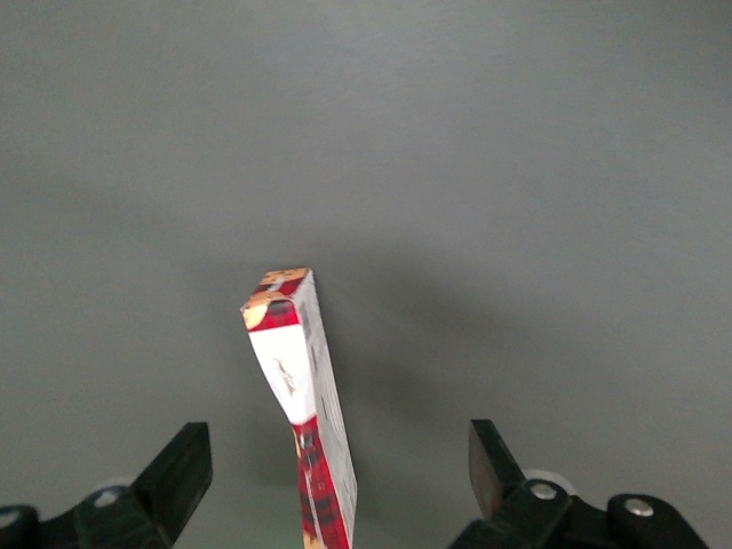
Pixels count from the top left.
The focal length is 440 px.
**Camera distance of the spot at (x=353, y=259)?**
Estimated at 38 cm.

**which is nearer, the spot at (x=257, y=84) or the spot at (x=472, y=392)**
The spot at (x=257, y=84), I think.

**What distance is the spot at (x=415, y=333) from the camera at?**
The spot at (x=415, y=333) sits about 40 cm away.

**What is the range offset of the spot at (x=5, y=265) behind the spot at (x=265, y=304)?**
It's 9 cm farther away.

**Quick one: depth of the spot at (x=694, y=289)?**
The spot at (x=694, y=289) sits about 37 cm away.

